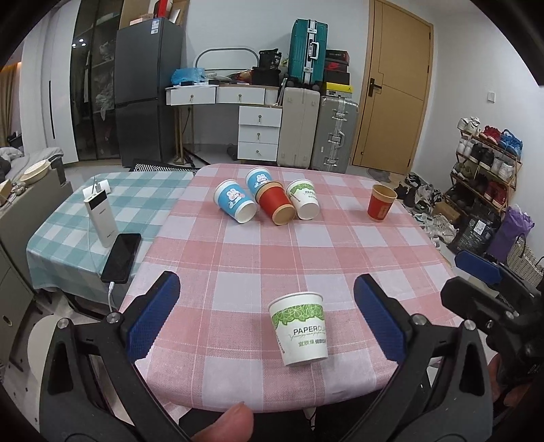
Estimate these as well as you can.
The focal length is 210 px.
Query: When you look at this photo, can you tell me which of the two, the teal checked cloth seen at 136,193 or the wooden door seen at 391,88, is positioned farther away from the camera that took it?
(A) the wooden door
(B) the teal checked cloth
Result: A
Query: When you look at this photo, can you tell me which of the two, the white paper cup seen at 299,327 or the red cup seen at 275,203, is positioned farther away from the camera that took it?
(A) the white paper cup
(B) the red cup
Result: B
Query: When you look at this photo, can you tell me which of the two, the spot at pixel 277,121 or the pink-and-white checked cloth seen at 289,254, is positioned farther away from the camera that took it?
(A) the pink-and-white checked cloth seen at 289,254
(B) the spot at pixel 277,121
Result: B
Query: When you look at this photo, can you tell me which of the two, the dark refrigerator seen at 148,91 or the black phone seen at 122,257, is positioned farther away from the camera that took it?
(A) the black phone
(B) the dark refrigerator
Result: B
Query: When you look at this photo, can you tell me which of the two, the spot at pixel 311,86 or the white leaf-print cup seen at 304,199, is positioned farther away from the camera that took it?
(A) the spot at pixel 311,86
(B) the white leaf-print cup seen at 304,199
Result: A
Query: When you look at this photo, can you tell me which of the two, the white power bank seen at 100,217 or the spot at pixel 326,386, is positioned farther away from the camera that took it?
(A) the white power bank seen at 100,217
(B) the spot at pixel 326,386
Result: A
